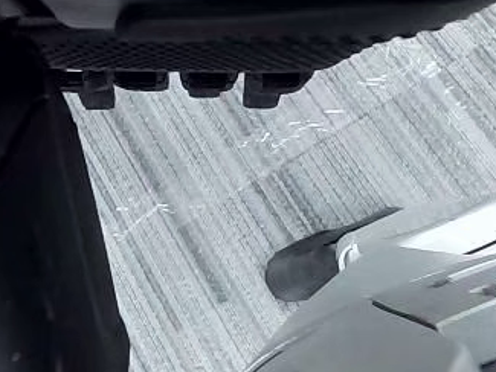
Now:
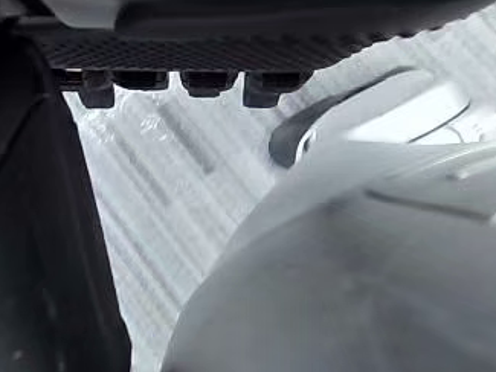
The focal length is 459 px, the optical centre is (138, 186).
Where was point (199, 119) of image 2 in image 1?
[216, 247]
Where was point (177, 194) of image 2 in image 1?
[189, 319]
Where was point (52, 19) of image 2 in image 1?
on the gripper
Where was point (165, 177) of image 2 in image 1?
[178, 300]
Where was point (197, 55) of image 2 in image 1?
on the gripper
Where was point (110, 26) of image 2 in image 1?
on the gripper
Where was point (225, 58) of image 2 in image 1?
on the gripper
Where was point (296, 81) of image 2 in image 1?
on the gripper
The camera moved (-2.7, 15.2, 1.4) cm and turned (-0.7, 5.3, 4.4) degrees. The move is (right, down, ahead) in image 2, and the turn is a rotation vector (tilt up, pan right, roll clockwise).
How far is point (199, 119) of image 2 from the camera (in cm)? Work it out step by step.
In image 1: (216, 247)
Lens distortion: small
Corrected for the turn = (216, 247) rotated by (0.7, -5.3, -4.4) degrees = (177, 236)
Parallax in y = 236 - 119 = 117 px
Pixels from centre = 236 - 186 = 50 px
Depth = (focal length · move down - pixels from centre · move ahead) / parallax = (459 · 15.2 - 50 · 1.4) / 117 = (6976.8 - 70) / 117 = 6906.8 / 117 = 59.0 cm
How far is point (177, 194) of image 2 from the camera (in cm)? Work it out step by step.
In image 1: (189, 319)
Lens distortion: small
Corrected for the turn = (189, 319) rotated by (0.7, -5.3, -4.4) degrees = (156, 309)
Parallax in y = 309 - 194 = 115 px
Pixels from centre = 309 - 186 = 123 px
Depth = (focal length · move down - pixels from centre · move ahead) / parallax = (459 · 15.2 - 123 · 1.4) / 115 = (6976.8 - 172.2) / 115 = 6804.6 / 115 = 59.2 cm
